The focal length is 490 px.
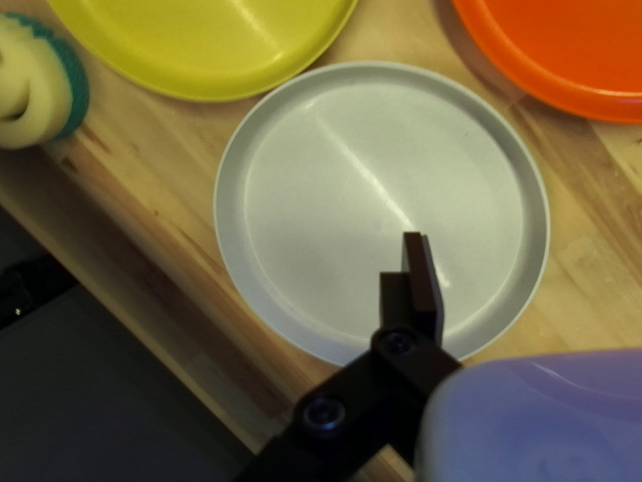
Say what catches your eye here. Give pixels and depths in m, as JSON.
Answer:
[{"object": "white plate", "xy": [365, 197], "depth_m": 0.368}]

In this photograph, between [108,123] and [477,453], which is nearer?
[477,453]

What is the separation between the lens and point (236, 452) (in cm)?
62.3

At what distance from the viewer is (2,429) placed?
0.47 m

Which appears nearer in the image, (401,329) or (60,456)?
(401,329)

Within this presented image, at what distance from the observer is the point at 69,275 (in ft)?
1.96

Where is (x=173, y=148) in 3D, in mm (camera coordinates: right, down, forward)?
(-117, -74, 401)

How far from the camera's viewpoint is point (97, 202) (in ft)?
1.45

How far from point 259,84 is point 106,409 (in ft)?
1.31

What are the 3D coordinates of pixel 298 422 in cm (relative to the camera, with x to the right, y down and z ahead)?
(-0.4, 3.4, 9.1)

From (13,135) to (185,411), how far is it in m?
0.37

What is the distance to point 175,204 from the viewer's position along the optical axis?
1.382 feet

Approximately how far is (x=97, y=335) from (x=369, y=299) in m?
0.36

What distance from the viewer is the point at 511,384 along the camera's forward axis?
7.0 centimetres

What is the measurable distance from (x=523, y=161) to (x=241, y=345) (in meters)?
0.30

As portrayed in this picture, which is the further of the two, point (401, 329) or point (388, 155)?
point (388, 155)

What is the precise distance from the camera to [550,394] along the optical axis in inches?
2.67

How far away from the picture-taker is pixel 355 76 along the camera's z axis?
332 mm
